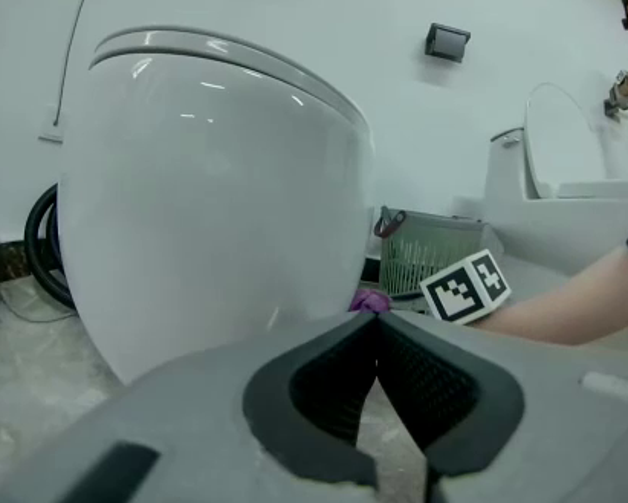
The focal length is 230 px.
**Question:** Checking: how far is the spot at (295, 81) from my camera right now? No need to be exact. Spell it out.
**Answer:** Fourteen centimetres

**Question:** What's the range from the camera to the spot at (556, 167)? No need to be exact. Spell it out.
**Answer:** Thirty-nine centimetres

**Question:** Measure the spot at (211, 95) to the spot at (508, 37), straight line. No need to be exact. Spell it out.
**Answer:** One hundred thirty-five centimetres

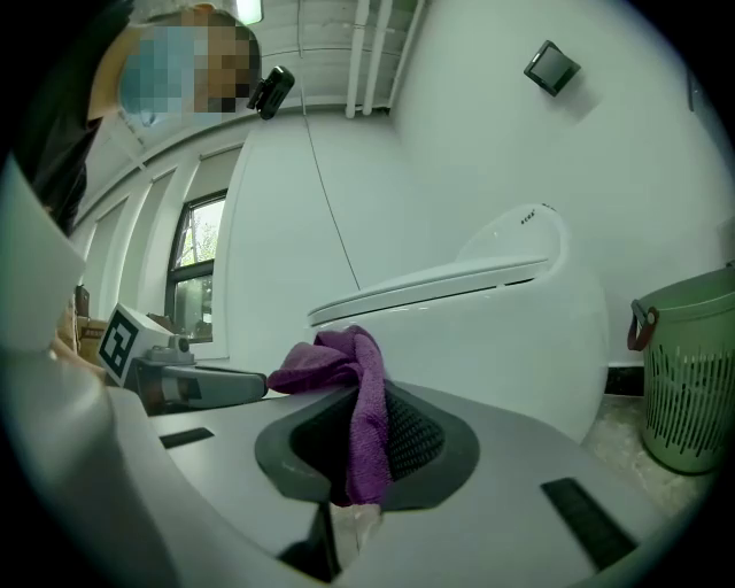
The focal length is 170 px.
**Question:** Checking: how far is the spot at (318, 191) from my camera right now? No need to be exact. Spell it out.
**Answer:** One hundred ten centimetres

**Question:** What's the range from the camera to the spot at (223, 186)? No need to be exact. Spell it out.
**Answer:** One hundred twenty-one centimetres

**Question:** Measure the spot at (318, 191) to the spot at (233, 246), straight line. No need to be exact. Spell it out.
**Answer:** Sixty-nine centimetres

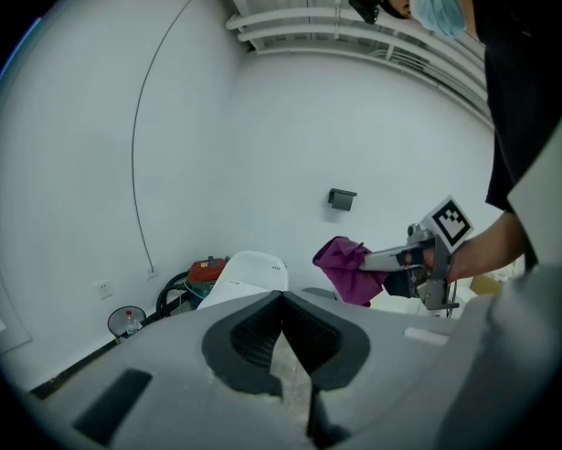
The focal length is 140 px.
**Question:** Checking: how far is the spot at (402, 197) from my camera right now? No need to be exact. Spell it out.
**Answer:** Eighty-six centimetres

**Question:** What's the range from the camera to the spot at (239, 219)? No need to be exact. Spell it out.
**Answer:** One hundred sixteen centimetres

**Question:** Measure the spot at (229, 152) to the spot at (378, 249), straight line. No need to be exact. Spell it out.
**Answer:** One hundred forty-nine centimetres

